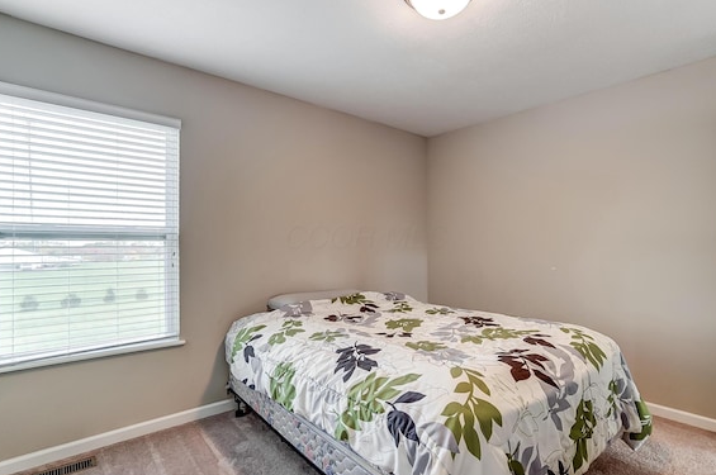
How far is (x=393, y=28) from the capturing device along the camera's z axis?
2093 millimetres

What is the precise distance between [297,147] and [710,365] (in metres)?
3.34

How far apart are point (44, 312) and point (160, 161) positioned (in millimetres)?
1084

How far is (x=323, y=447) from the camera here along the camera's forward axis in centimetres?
167

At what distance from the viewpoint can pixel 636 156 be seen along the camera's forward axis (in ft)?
8.86

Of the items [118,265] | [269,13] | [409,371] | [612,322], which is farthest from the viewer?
[612,322]

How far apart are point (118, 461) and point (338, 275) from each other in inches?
76.9

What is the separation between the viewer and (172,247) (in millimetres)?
2529

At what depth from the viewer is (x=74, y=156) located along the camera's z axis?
2195mm

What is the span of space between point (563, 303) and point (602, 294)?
310 mm

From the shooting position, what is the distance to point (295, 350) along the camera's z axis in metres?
1.97

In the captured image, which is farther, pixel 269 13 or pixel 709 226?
pixel 709 226

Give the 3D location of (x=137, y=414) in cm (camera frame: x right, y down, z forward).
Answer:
(-139, 112, 238)

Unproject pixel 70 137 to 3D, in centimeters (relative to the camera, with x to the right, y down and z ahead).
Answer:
(-166, -58, 218)

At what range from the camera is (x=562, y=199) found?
3103 millimetres

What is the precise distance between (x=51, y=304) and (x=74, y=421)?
691mm

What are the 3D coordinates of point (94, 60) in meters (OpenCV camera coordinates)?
(-1.59, -1.07, 2.28)

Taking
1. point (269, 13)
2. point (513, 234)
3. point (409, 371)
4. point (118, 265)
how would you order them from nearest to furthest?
point (409, 371) < point (269, 13) < point (118, 265) < point (513, 234)

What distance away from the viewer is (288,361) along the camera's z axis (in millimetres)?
1926

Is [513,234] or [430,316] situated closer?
[430,316]

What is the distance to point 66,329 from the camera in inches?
84.7

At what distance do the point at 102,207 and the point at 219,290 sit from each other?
900 mm

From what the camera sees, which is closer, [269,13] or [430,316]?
[269,13]
